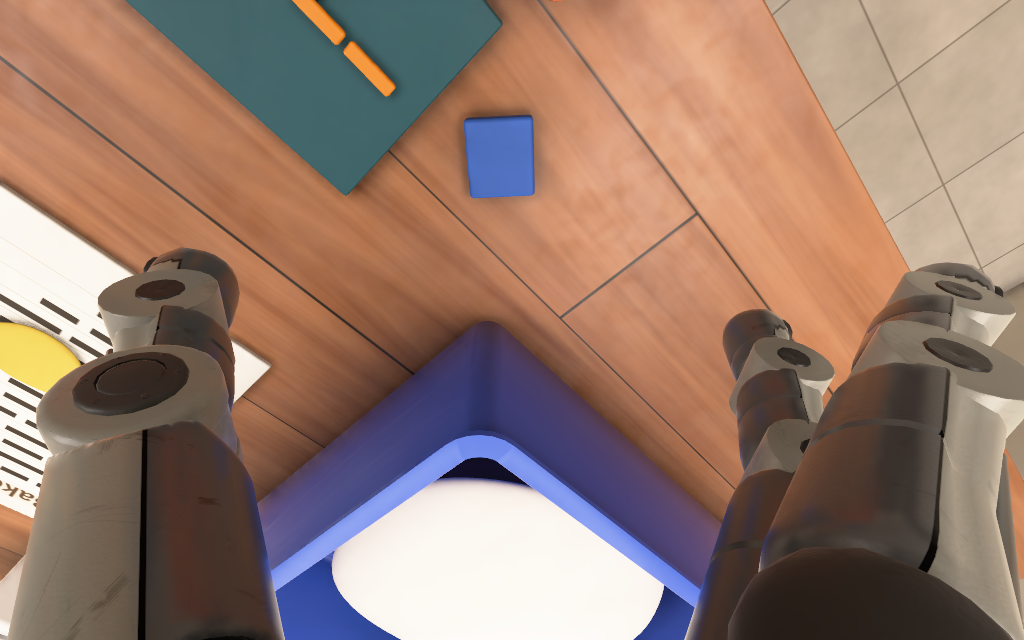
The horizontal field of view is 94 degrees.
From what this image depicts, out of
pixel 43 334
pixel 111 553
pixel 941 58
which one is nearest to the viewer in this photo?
pixel 111 553

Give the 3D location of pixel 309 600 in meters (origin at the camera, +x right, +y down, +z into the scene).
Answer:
(-0.228, 0.315, 0.540)

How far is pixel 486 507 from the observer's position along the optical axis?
42.7cm

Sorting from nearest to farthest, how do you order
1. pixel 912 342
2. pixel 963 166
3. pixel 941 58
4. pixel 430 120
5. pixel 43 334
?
pixel 912 342
pixel 430 120
pixel 43 334
pixel 941 58
pixel 963 166

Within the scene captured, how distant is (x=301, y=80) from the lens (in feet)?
1.026

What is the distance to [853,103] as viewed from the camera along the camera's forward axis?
3.468ft

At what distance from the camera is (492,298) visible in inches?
16.21

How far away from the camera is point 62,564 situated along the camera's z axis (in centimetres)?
6.3

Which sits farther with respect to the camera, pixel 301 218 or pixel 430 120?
pixel 301 218

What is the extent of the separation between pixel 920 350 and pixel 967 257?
1.627 m

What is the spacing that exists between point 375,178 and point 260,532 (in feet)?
1.038

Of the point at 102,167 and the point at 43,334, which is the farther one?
the point at 43,334

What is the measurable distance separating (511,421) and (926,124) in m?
1.307

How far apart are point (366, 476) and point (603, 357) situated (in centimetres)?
22.7

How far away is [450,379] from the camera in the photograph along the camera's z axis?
371 mm

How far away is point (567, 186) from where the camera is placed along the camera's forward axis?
363 mm

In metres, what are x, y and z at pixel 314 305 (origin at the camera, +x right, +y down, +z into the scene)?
(-0.170, -0.012, 0.413)

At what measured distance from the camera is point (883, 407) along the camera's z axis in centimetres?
6.8

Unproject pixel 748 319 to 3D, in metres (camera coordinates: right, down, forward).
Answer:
(0.077, 0.000, 0.157)

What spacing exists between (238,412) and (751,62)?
52.7 cm

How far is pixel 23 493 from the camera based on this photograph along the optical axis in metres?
0.523

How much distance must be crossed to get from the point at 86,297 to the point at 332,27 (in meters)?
0.311

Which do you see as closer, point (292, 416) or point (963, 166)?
point (292, 416)
